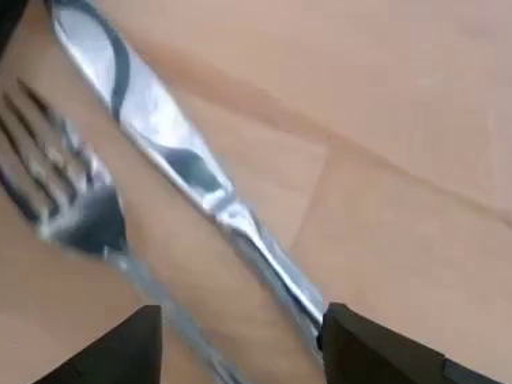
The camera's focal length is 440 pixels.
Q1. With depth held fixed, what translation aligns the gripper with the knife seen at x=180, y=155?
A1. 16 millimetres to the left, 33 millimetres up.

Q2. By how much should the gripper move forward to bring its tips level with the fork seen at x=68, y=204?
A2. Around 52 millimetres.

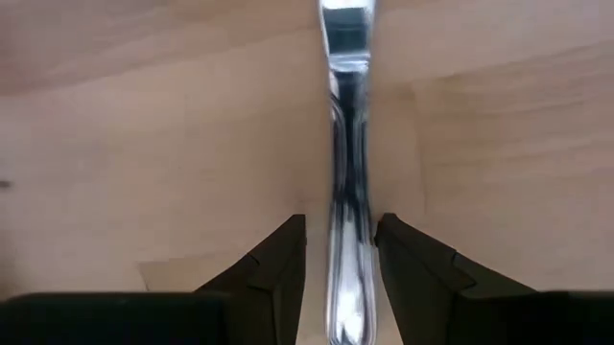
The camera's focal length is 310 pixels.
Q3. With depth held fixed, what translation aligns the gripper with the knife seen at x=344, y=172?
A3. 2 millimetres to the right, 20 millimetres up.

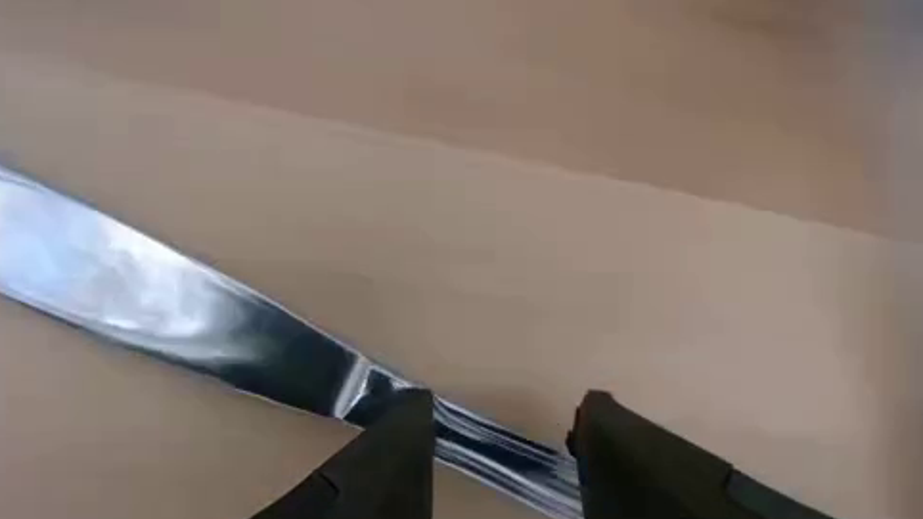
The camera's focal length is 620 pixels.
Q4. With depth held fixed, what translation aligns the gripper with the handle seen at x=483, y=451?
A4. 3 millimetres to the left, 3 millimetres down.

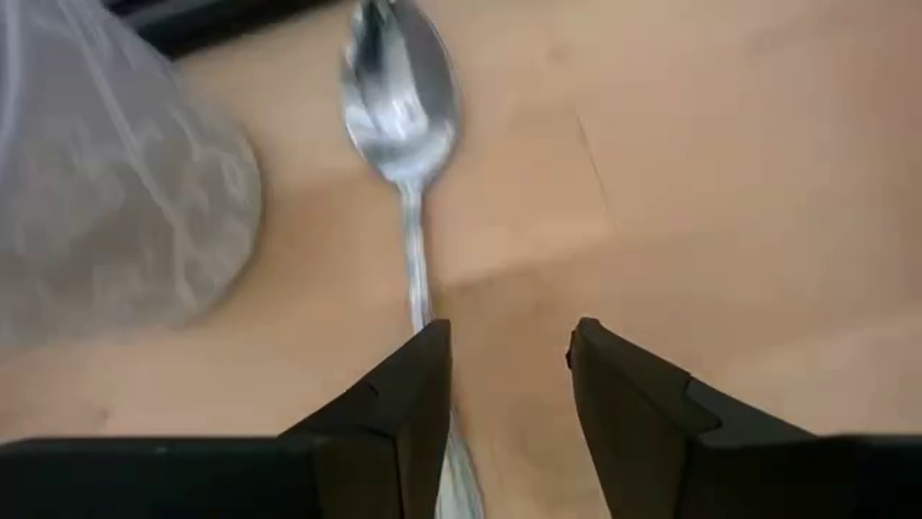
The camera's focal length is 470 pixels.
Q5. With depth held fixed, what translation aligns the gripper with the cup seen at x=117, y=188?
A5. 84 millimetres to the left, 37 millimetres up.

